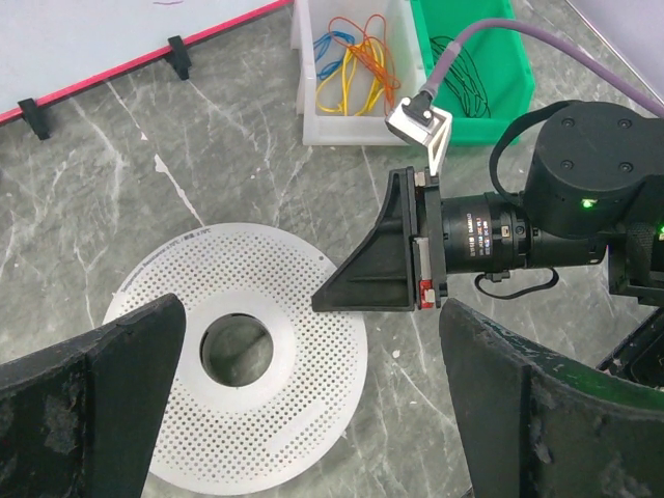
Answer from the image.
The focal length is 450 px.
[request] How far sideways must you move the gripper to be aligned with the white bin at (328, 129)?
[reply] Right by 0.3cm
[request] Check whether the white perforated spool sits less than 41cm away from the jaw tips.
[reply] Yes
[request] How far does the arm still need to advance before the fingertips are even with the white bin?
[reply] ~29.9cm
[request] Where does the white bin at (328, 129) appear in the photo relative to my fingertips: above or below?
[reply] Above
